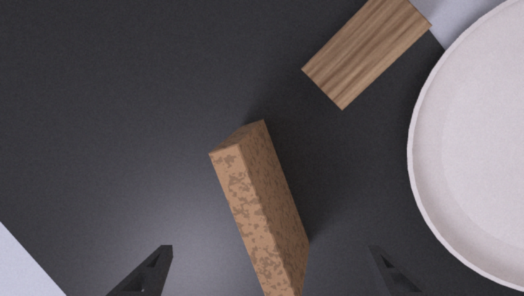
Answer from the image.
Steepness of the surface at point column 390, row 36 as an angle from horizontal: 0 deg
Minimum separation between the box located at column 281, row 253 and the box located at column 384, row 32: 45 mm
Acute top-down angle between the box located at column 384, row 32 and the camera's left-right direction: 46 deg
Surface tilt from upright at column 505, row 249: 73 deg
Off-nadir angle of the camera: 17 deg
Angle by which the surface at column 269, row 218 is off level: 89 deg
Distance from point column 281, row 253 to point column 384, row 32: 136 mm
